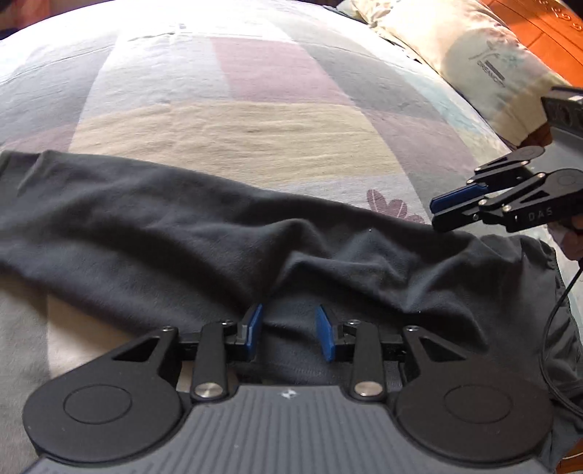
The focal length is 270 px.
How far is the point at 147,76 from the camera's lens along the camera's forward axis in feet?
0.838

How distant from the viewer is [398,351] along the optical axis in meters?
0.086

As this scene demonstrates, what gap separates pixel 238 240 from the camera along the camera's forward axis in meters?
0.160

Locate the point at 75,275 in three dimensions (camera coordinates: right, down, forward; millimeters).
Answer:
(-131, 16, 128)

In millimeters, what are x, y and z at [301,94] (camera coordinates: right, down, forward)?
(14, -196, 308)

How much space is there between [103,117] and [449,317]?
369 millimetres

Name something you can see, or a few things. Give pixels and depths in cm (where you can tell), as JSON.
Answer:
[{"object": "cream pillow", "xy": [484, 69], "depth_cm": 50.4}, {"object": "orange wooden headboard", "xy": [547, 28]}, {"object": "dark grey garment", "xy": [190, 233], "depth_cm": 15.2}, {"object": "black cable", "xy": [544, 341]}]

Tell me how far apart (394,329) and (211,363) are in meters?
0.149

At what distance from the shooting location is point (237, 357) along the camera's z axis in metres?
0.092

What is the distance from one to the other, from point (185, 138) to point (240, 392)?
22.3 centimetres

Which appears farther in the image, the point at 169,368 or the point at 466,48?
the point at 466,48

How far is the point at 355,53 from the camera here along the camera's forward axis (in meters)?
0.492

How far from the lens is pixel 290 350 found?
148 mm

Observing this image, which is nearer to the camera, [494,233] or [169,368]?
[169,368]

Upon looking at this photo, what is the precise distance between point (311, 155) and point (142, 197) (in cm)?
15.8

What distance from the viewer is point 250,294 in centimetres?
15.1

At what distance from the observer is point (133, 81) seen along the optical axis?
24.5 centimetres

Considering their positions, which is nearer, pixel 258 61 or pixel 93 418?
pixel 93 418
